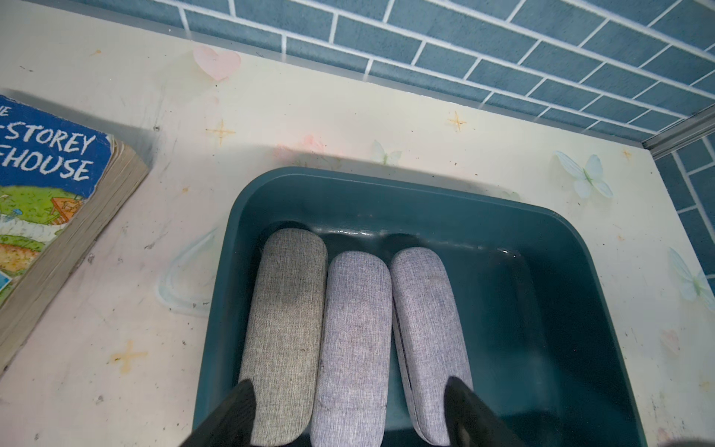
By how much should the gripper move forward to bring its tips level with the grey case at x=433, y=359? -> 3.3 inches
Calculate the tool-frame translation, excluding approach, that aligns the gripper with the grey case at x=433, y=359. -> right: 2.8 inches / down: 3.7 inches
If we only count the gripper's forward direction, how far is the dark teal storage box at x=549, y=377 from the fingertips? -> 4.5 inches
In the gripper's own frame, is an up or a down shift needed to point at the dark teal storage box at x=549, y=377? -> down
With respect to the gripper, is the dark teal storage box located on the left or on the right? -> right
